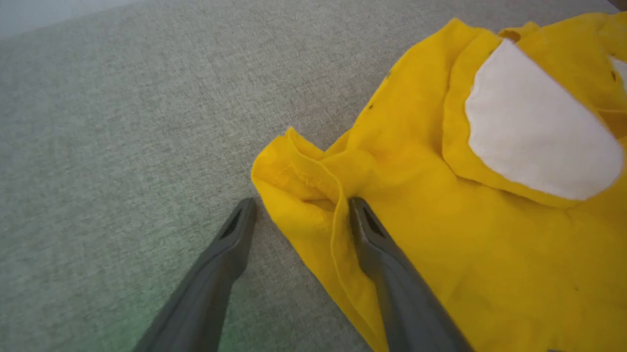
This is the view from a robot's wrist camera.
Input: Depth to pixel (425, 128), please. [cm] Reply in plain English.
Output: The camera is 11.9 cm from pixel (425, 128).
Input: Depth to pixel (321, 228), please. [cm] Reply in plain English.
Output: The camera is 9.2 cm from pixel (321, 228).
Input: Depth to pixel (273, 92), please. [cm] Reply in plain English.
Output: The camera is 13.1 cm from pixel (273, 92).
Input: Depth to pixel (325, 176), please. [cm] Reply in plain English.
Output: The camera is 9.7 cm from pixel (325, 176).
Input: Depth to pixel (521, 325), please. [cm] Reply in plain English.
Output: The camera is 9.3 cm from pixel (521, 325).
Input: Depth to pixel (283, 119), please. [cm] Reply in plain English.
Output: The camera is 12.3 cm from pixel (283, 119).
Input: Pixel (61, 53) — depth? [cm] Reply in plain English.
Output: It's about 13.5 cm away.
Input: Determine the distance from pixel (283, 119) to pixel (273, 92). [cm] Reply in plain English.
Output: Just about 1.9 cm.
